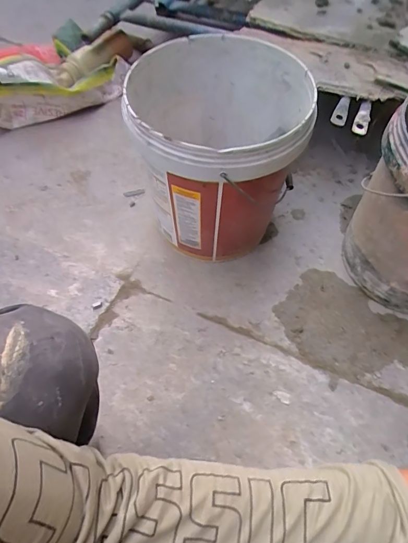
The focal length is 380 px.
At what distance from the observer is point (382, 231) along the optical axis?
0.646 metres

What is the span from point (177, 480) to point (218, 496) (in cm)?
3.5

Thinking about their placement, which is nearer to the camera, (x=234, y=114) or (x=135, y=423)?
(x=135, y=423)

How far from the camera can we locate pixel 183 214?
2.189 feet

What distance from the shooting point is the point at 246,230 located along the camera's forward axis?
29.36 inches

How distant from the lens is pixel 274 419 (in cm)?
64.5

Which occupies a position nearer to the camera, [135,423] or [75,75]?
[135,423]

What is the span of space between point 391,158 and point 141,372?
54.2 cm

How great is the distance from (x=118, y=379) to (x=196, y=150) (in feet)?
1.383

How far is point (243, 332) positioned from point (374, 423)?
27.3 cm

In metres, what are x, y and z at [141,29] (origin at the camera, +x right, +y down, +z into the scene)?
(-0.190, -0.736, 1.144)

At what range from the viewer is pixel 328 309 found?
0.762 metres

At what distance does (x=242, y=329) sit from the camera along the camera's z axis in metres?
0.733

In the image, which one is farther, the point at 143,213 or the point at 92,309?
the point at 143,213

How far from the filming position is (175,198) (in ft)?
2.097

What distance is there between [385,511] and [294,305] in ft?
1.572

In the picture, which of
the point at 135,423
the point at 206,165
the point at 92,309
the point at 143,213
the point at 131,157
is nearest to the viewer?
the point at 206,165

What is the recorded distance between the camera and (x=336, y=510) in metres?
0.299

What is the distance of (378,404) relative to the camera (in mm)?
663

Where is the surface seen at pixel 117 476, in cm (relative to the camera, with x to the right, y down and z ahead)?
(-6.6, 15.7, 28.8)

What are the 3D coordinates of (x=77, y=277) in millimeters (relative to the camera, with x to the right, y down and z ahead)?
(-265, 13, 789)

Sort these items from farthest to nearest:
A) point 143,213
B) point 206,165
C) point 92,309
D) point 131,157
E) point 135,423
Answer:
1. point 131,157
2. point 143,213
3. point 92,309
4. point 135,423
5. point 206,165

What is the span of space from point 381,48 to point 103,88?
28.06 inches
